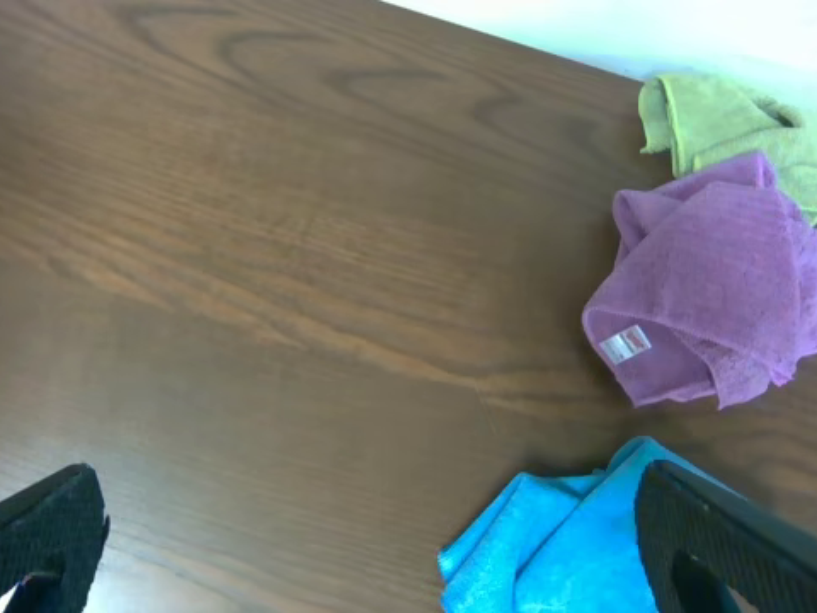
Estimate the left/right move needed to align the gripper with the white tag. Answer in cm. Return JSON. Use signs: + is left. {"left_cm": -20.4}
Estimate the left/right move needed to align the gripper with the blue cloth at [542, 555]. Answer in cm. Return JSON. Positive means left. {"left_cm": -11.4}
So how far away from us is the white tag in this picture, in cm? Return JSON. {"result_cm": 42.3}
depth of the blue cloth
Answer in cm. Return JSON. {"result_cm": 35.0}
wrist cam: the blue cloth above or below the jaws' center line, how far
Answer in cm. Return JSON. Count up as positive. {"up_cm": -22.0}
